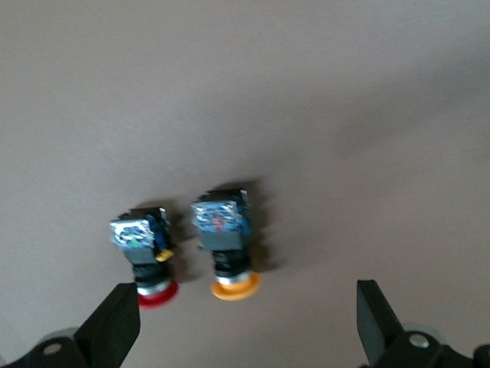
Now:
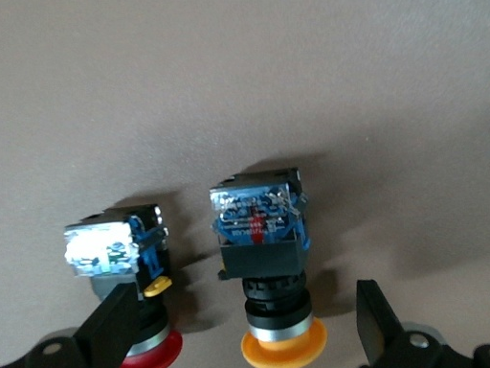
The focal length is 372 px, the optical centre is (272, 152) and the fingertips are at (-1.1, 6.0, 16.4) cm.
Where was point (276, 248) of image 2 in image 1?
[228, 235]
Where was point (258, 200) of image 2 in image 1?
[218, 210]
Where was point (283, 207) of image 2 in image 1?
[232, 213]
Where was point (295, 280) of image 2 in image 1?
[240, 251]
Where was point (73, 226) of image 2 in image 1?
[113, 221]
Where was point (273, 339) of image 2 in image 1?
[228, 283]
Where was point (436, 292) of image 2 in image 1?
[323, 255]
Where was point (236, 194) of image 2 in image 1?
[206, 206]
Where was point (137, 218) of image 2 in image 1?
[151, 216]
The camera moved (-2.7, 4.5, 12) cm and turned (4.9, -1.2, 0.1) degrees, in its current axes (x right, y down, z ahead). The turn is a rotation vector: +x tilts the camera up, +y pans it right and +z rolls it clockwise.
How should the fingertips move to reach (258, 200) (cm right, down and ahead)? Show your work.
Match in image 1: (218, 210)
Lens distortion: small
Without the rotation = (218, 210) rotated by (-4.9, 1.2, -0.1) degrees = (225, 243)
Shift in y = 243 - 200 = 43 px
Pixels from centre = 243 - 152 = 91 px
Depth = (focal length * move down - pixels from centre * move ahead) / shift = (372 * 4.5 - 91 * 12) / 43 = (1674 - 1092) / 43 = 582 / 43 = 13.5 cm
Right of the camera = (x - centre x) * depth / focal length = (258 - 272) * 13.5 / 372 = -0.5 cm
Down from the camera = (y - centre y) * depth / focal length = (200 - 152) * 13.5 / 372 = 1.7 cm
Offset = (right, down, depth) - fingertips = (-0.5, 1.7, 13.5) - (-1.1, 6.0, 16.4) = (0.6, -4.3, -2.9) cm
Between the fingers? no
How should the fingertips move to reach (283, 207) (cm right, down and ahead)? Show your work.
Match in image 1: (232, 213)
Lens distortion: small
Without the rotation = (232, 213) rotated by (-4.9, 1.2, -0.1) degrees = (239, 246)
Shift in x = 239 - 283 = -44 px
Pixels from centre = 239 - 272 = -33 px
Depth = (focal length * move right - pixels from centre * move ahead) / shift = (372 * (-2.7) - (-33) * 12) / (-44) = (-1004.4 - (-396)) / (-44) = -608.4 / (-44) = 13.8 cm
Right of the camera = (x - centre x) * depth / focal length = (283 - 272) * 13.8 / 372 = 0.4 cm
Down from the camera = (y - centre y) * depth / focal length = (207 - 152) * 13.8 / 372 = 2.0 cm
Offset = (right, down, depth) - fingertips = (0.4, 2.0, 13.8) - (-1.1, 6.0, 16.4) = (1.5, -4.0, -2.6) cm
Between the fingers? no
